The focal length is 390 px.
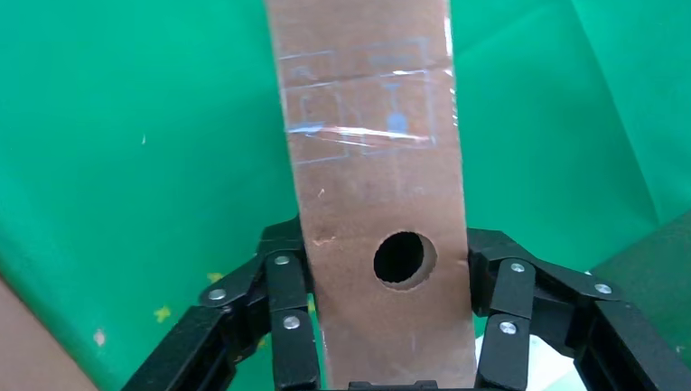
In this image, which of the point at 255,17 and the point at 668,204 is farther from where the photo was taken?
the point at 668,204

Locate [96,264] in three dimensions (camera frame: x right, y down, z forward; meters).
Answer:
(-0.223, 0.061, 0.347)

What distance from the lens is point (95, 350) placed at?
0.362 metres

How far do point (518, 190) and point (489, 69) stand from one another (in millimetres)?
123

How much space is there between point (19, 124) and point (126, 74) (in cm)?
9.4

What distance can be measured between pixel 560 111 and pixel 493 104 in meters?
0.073

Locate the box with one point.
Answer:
(373, 164)

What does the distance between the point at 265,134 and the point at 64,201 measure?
0.589 feet

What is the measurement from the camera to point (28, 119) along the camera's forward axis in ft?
1.038

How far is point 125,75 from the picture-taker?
322 millimetres

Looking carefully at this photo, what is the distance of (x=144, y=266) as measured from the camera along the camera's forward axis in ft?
1.165

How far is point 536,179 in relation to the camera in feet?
1.315

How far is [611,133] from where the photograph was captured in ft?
1.329

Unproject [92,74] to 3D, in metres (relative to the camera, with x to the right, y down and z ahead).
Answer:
(-0.204, -0.098, 0.317)

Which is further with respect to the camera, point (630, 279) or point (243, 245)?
point (630, 279)

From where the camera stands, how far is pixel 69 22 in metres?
0.307

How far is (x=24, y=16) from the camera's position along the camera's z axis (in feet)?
0.990
